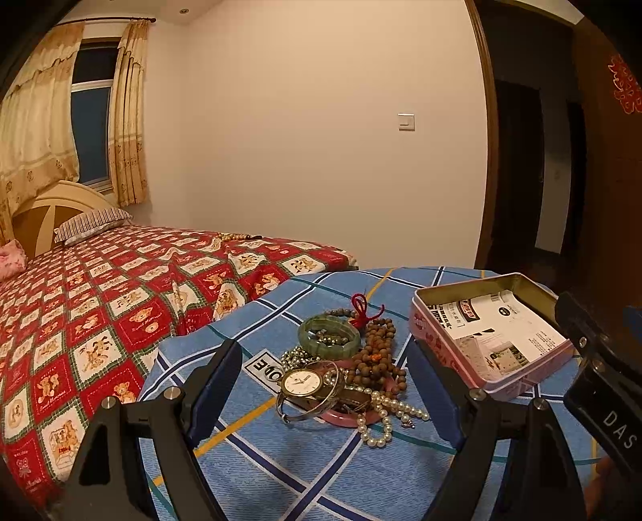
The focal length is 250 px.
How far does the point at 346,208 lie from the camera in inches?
54.84

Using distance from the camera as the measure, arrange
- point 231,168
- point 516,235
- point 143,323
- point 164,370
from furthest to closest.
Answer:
1. point 516,235
2. point 231,168
3. point 143,323
4. point 164,370

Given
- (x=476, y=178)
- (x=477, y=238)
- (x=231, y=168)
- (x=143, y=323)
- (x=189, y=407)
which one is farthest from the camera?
(x=231, y=168)

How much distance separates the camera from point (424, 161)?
110.0 cm

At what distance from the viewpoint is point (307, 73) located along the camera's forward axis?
3.661 ft

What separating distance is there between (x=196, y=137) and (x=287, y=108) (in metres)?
0.92

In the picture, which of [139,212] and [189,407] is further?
[139,212]

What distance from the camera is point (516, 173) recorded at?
1836 millimetres

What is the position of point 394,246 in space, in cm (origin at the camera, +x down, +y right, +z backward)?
(-17.2, 40.5, -136.7)

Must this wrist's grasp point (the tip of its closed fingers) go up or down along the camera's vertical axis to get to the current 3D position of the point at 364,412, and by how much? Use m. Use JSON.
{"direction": "down", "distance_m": 0.068}

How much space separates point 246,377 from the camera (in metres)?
0.20

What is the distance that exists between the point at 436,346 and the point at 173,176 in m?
2.35

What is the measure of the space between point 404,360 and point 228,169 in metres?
1.84

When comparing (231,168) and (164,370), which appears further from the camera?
(231,168)

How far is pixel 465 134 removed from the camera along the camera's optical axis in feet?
3.09

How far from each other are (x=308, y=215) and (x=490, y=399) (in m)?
1.52

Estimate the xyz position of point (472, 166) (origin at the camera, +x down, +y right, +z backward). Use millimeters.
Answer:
(-562, 754, -997)

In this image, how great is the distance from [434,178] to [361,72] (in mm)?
727

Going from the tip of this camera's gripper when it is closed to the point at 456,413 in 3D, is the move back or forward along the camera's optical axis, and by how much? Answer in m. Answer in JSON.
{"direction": "back", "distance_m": 0.069}

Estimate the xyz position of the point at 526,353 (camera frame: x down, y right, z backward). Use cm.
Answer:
(8.8, 23.2, -20.2)

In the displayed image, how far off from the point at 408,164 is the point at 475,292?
3.535ft

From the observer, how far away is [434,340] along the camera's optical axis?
0.21 m

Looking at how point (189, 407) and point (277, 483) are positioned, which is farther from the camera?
point (277, 483)

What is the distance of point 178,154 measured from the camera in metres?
1.74

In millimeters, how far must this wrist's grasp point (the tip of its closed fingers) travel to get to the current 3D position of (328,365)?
84

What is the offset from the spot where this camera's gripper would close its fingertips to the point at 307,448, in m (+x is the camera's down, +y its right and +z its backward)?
(0.087, -0.011, -0.014)

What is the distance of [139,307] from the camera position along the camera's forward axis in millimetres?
305
